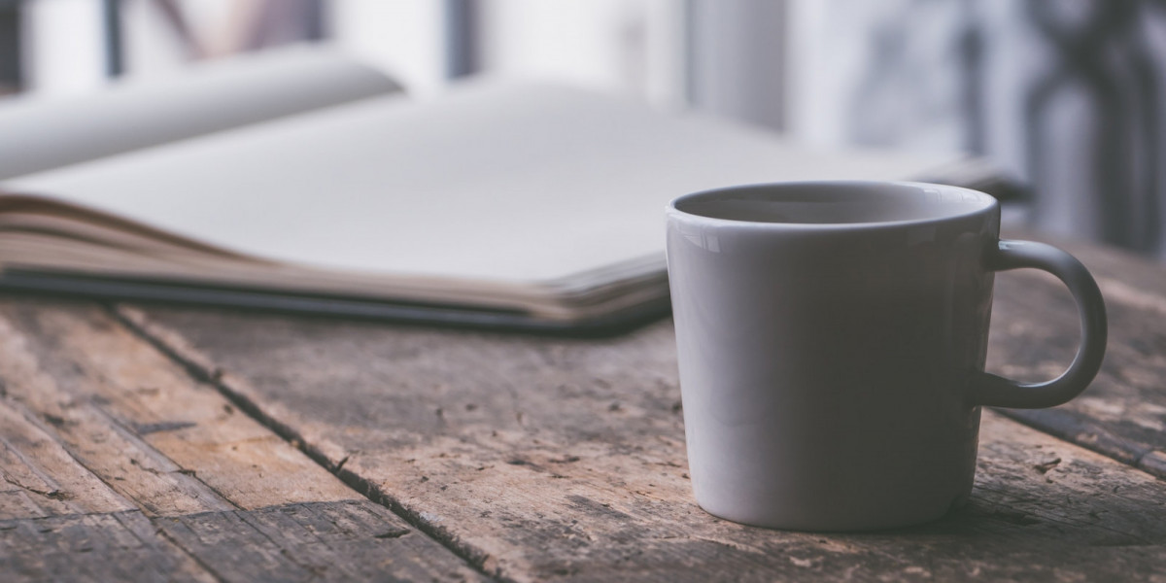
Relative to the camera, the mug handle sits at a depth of 485 mm.
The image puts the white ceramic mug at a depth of 472 mm.
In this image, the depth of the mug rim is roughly 465 mm.
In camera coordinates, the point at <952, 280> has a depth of 478 mm.
